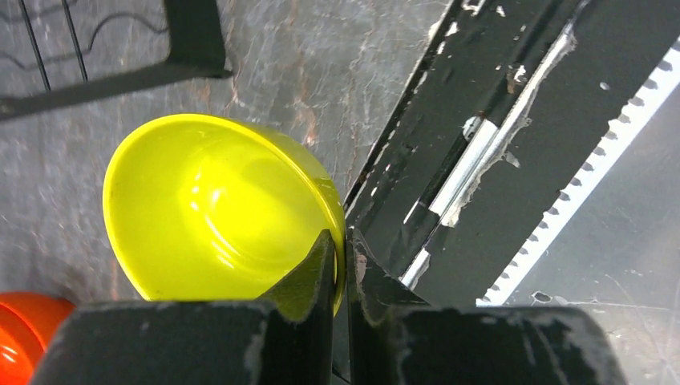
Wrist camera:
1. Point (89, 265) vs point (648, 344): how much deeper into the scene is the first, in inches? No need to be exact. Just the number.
4
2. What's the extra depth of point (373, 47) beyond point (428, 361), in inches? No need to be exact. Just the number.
8
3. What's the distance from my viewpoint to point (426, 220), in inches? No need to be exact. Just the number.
10
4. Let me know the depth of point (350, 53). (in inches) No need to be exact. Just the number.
9
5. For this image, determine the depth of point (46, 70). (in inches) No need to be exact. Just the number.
12
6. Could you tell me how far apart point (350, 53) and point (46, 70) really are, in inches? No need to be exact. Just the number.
10
